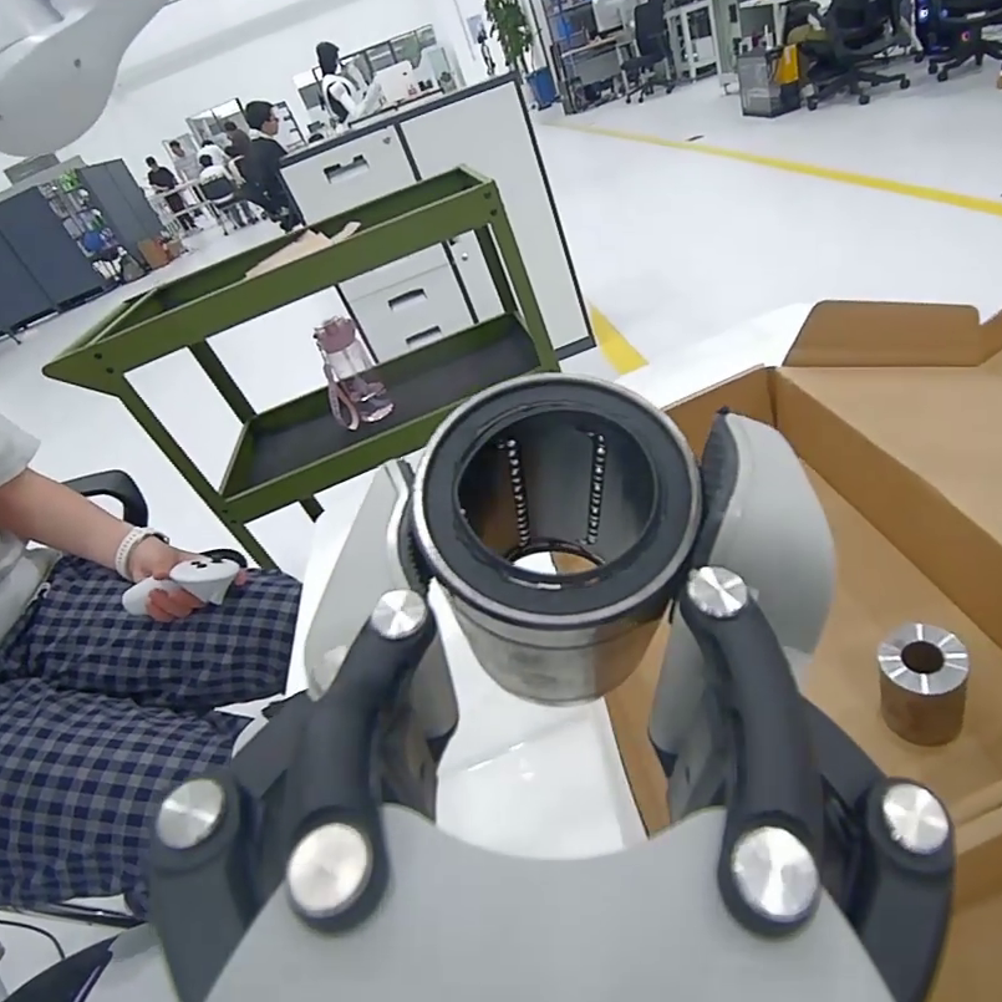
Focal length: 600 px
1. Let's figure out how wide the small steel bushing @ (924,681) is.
approximately 3.7 cm
